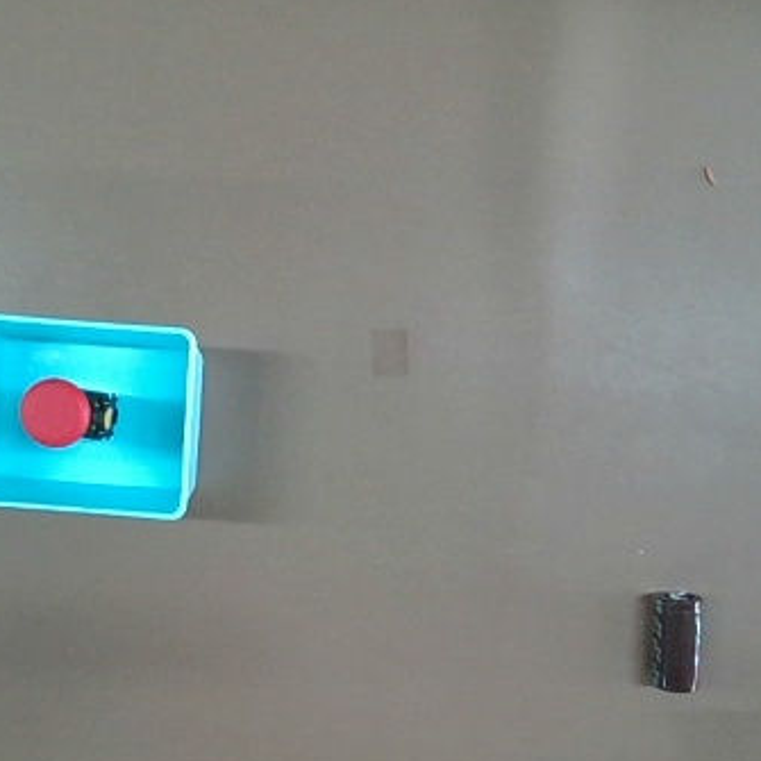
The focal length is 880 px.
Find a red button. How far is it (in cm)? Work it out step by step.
Position in the image: (55, 405)
Edges: (21, 412), (89, 412)
Size in the image = 89 - 21 = 68 px
Physical size ≈ 3.8 cm
Distance = focal length · physical size / size in the image = 880 · 3.8 / 68 = 49.2 cm
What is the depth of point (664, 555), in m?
0.582
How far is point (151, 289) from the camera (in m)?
0.561
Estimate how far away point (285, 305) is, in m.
0.562
